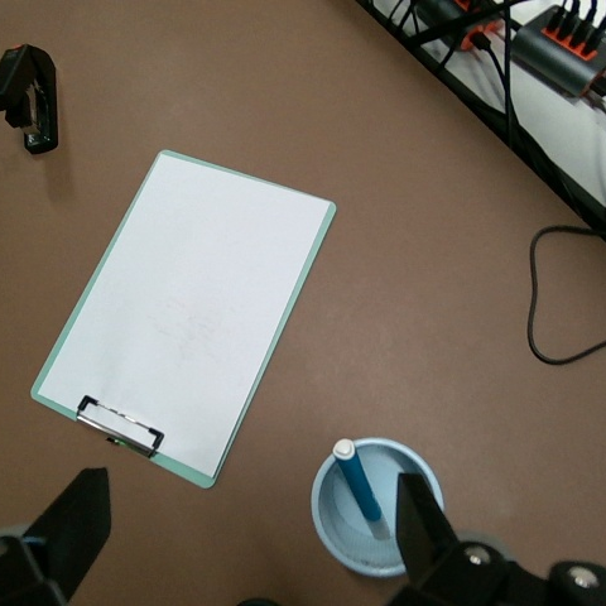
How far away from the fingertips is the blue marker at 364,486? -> 21.3 cm
